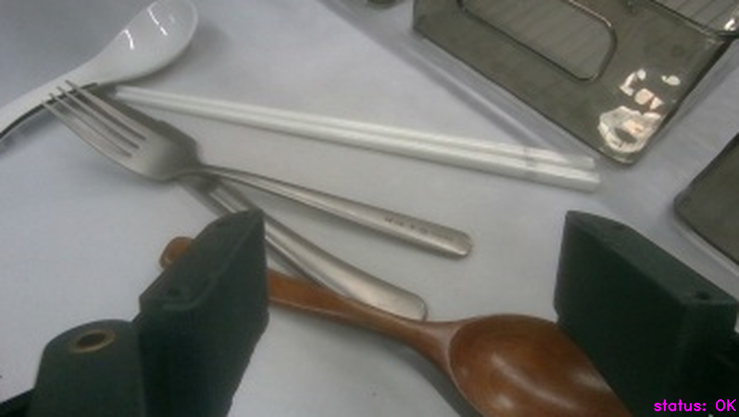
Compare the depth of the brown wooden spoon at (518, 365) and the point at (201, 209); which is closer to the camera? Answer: the brown wooden spoon at (518, 365)
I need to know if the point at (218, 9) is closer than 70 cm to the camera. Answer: yes
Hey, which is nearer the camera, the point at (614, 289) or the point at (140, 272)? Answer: the point at (614, 289)
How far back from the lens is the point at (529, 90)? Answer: 24.1 cm
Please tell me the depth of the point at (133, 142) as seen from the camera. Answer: 22.0 cm
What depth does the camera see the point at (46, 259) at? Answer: 19.5 cm
